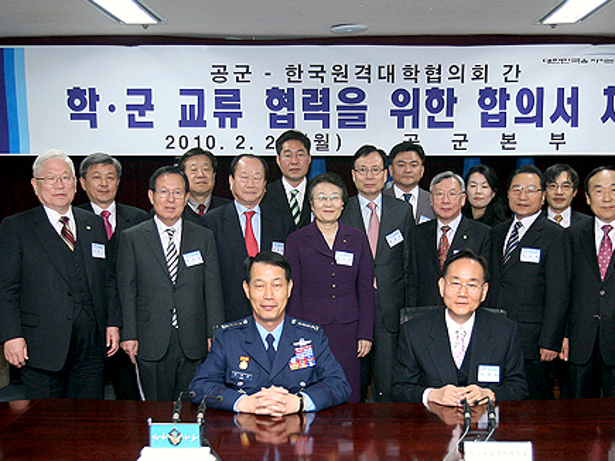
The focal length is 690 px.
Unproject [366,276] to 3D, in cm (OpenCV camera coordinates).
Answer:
(31, 24, 355)

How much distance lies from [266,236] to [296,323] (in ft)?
4.25

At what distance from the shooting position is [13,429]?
234 centimetres

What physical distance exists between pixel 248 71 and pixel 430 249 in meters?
1.73

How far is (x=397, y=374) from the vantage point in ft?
8.86

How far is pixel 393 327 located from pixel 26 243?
1.90 metres

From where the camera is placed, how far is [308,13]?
397 centimetres

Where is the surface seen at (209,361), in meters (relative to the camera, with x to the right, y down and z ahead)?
(-0.36, 0.49, 2.61)

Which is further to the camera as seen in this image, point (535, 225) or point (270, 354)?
point (535, 225)

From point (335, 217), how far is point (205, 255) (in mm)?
678

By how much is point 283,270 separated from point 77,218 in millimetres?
1477

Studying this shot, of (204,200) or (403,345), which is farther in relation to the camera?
(204,200)

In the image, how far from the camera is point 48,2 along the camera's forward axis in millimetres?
3901

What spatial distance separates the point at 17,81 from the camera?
4592 millimetres

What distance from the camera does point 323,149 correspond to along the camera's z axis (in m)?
4.52

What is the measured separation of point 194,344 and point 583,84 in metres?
2.90

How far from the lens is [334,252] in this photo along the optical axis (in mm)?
3518

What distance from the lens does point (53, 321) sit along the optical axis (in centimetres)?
343

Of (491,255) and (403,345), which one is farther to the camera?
(491,255)

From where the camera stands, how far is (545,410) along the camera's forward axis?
7.82 ft

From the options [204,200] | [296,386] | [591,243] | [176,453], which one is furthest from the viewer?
[204,200]

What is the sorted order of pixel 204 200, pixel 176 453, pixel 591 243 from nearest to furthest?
pixel 176 453 → pixel 591 243 → pixel 204 200

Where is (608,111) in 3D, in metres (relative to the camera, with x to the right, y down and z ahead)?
(1.93, -0.77, 4.33)
